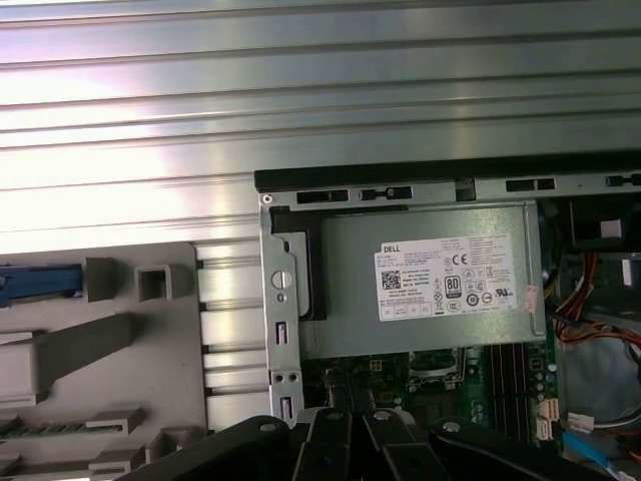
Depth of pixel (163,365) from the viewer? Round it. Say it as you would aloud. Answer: Thirty-six centimetres.
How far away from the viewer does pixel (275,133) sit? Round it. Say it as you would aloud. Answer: Thirty-seven centimetres.
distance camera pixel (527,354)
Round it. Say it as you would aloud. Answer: Thirty-five centimetres.
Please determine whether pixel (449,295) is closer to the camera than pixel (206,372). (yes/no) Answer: Yes.
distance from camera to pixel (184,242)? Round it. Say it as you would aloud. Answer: Thirty-seven centimetres.
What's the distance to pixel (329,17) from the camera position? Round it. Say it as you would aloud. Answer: Thirty-eight centimetres.
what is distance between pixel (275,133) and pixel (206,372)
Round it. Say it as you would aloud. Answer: Twenty-three centimetres.
